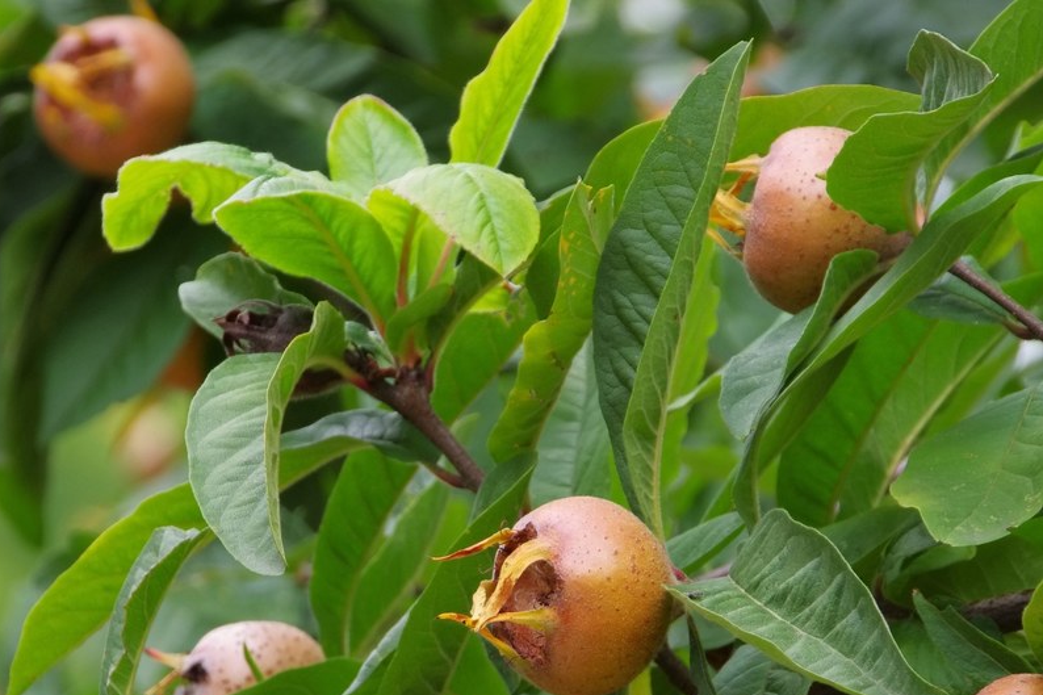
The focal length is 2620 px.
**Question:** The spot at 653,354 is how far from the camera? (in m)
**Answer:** 0.498 meters

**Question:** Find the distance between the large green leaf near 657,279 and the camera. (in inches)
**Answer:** 20.0 inches

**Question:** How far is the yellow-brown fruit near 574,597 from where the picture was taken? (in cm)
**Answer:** 47.1 centimeters

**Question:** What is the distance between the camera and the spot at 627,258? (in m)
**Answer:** 0.512 meters

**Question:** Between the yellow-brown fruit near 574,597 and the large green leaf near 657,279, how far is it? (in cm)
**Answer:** 7.2 centimeters

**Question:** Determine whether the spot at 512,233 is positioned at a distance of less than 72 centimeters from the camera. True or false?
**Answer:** True

